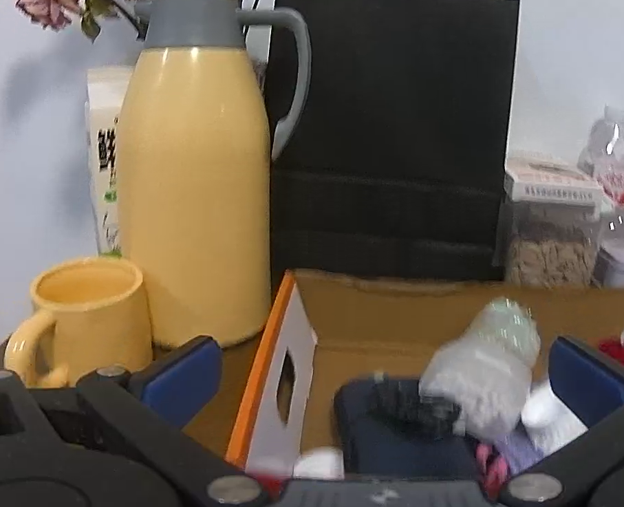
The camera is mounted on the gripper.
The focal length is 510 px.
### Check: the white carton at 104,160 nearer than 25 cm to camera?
no

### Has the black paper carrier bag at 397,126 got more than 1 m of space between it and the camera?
no

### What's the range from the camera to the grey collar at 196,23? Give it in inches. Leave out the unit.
14.8

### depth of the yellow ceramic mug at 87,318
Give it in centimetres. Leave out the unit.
34.9

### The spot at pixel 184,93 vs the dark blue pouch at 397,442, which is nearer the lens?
dark blue pouch at 397,442

